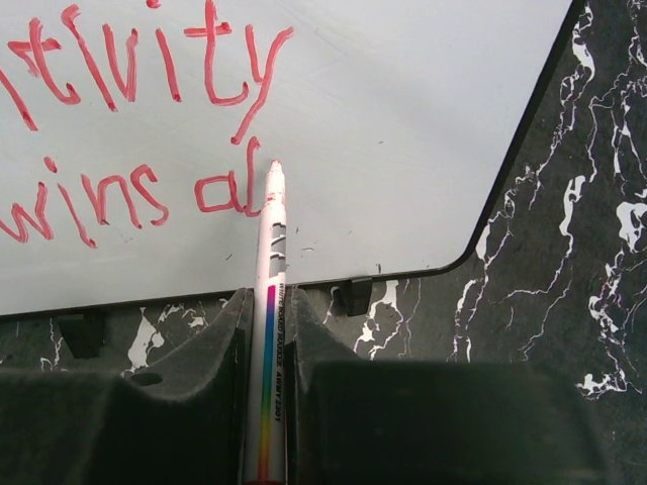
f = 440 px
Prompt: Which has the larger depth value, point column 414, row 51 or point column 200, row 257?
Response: point column 200, row 257

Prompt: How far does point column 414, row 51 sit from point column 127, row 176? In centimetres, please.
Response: 12.4 cm

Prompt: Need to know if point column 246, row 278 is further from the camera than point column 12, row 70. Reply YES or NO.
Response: YES

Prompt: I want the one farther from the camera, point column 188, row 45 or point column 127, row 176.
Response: point column 127, row 176

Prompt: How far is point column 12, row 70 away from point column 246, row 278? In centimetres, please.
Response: 13.9 cm

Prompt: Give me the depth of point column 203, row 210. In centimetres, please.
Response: 19.9 cm

